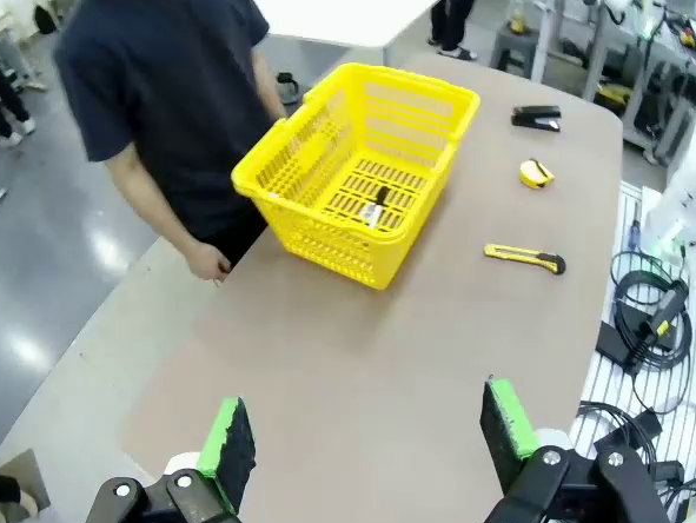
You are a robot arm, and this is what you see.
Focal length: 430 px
How far does the surface at (369, 383) lie from the point of view of this shot in millimeters? Use a full sentence.
From where the picture was taken, the surface at (369, 383) is about 587 mm away.
Please report the distance between the lens and the surface at (399, 438). Measure in millimeters. Use a full sentence.
The scene depth at the surface at (399, 438) is 538 mm.
Is the surface at (476, 27) at less than 2000 mm from the camera? (Y/N)
N
Estimate the distance between the camera and the surface at (587, 277). Measure in millimeters. Use a full sentence.
In this image, the depth of the surface at (587, 277) is roughly 658 mm.
Tell me how far it is between the surface at (369, 383) and the surface at (469, 337). Measure in millimeters. Use a full sentence.
Measured point to point, the surface at (369, 383) and the surface at (469, 337) are 166 mm apart.
Of the surface at (309, 68) and the surface at (469, 337), which is a longer way from the camera? Use a full sentence.
Seen from the camera, of the surface at (309, 68) and the surface at (469, 337) the further one is the surface at (309, 68).
camera to the surface at (505, 210) distance pls
Measure in millimeters. Use a full sentence.
The image puts the surface at (505, 210) at a depth of 750 mm.
What's the distance between the surface at (309, 68) and the surface at (587, 277) in millimeters? Use a full sentence.
As the crow flies, the surface at (309, 68) to the surface at (587, 277) is 2430 mm.
